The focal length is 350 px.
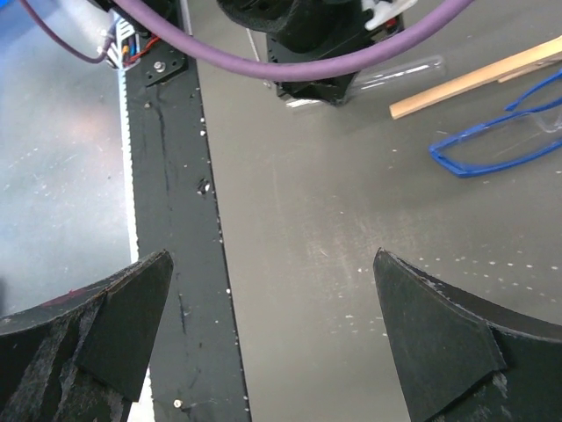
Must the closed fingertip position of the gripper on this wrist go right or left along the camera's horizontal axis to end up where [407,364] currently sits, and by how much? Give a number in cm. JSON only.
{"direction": "right", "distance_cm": 4.6}

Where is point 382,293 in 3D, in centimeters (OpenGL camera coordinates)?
(4.1, -3.2, -14.0)

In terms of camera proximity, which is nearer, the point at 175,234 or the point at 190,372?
the point at 190,372

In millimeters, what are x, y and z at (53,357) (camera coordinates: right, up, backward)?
(-47, -30, -71)

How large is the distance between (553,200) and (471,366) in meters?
0.24

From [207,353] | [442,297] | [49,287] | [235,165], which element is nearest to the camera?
[442,297]

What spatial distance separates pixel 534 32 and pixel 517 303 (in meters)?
0.22

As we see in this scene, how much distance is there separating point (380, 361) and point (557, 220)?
6.79 inches

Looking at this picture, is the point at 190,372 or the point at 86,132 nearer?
the point at 190,372

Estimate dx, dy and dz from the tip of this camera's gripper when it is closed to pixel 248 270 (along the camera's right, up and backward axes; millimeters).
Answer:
(-29, -37, -201)

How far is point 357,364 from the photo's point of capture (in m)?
0.29

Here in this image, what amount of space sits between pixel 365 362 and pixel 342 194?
0.486 ft

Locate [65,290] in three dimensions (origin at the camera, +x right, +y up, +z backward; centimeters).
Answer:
(-28.4, -10.1, -44.9)

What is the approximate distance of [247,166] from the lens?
1.223ft

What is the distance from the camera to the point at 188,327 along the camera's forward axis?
363 millimetres

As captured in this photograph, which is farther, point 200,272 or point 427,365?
point 200,272

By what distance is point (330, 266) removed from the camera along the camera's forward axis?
12.44 inches

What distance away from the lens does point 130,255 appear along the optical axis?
413 mm

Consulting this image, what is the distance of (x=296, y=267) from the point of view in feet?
1.08

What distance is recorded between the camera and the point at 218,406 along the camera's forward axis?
33.4cm

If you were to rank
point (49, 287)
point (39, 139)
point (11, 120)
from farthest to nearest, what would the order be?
point (11, 120) > point (39, 139) > point (49, 287)

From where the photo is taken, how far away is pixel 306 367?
0.31 meters

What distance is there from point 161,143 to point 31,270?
273 mm

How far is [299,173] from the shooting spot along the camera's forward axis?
0.34 metres

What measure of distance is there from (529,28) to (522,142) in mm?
99

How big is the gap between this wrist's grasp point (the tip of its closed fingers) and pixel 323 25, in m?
0.16

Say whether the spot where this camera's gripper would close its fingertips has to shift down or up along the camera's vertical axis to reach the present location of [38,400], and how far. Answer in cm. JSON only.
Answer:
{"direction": "down", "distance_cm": 1.7}
